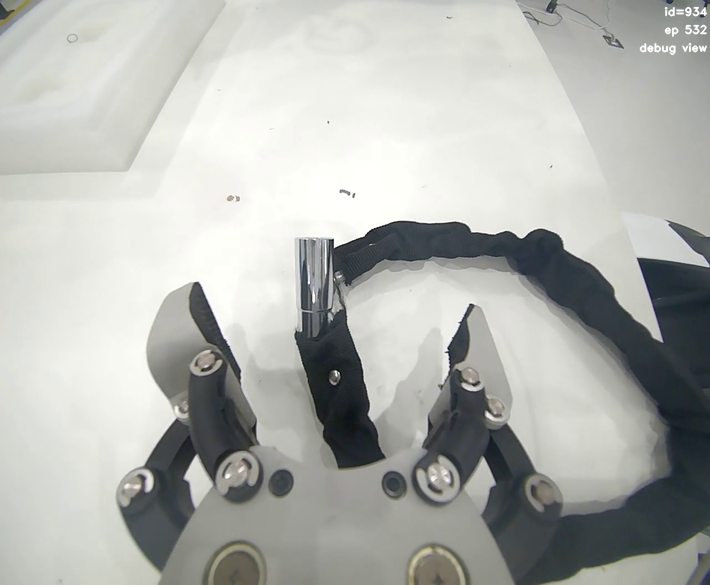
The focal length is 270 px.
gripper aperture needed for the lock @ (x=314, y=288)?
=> around 0.019 meters
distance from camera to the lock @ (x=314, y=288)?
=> around 0.122 meters
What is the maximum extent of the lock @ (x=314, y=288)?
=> around 0.046 meters
